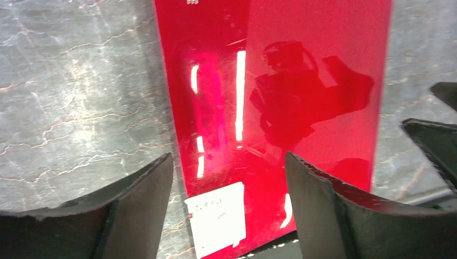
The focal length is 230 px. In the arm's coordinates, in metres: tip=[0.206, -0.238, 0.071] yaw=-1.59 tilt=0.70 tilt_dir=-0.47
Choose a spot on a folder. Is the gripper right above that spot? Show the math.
Folder: pixel (301, 81)
Going straight down, the gripper lands at: (204, 133)
Offset right in the image ≈ 0.099 m
Offset up in the image ≈ 0.044 m
Image right, in the arm's axes = (cos(yaw), sin(yaw)) = (cos(-1.59), sin(-1.59)) = (-0.019, -1.000)
Image up, in the arm's axes = (-sin(yaw), cos(yaw)) = (1.000, -0.019)
Move = offset right × image right + offset up × image up = 0.099 × (-0.019, -1.000) + 0.044 × (1.000, -0.019) = (0.042, -0.100) m
Goal = tip + move = (0.206, -0.238) + (0.042, -0.100) = (0.248, -0.338) m
Distance to move = √(0.042² + (-0.100)²) = 0.108 m
Lined up (within 0.02 m)? 0.108 ≥ 0.02, so no
